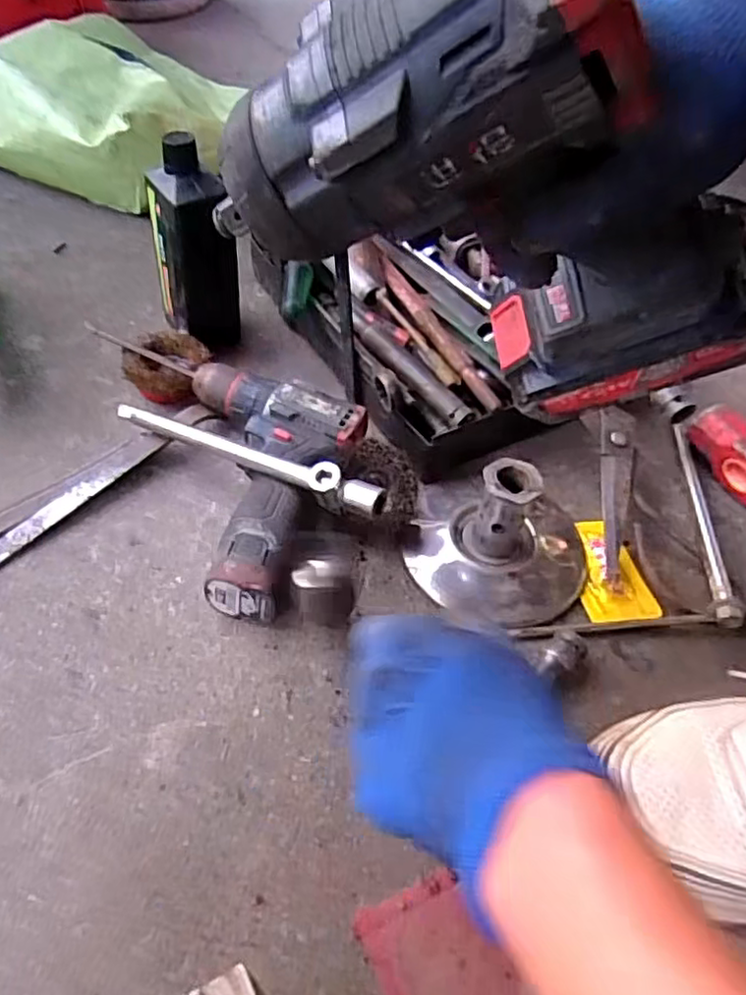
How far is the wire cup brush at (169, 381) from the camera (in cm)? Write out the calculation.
Opposite edges: (121, 357), (212, 357)
Real size across the line of sight ≈ 8.4 cm
Size in pixels = 212 - 121 = 91 px
Focal length ≈ 670 px
Distance = focal length × real size / size in pixels = 670 × 8.4 / 91 = 61.8 cm
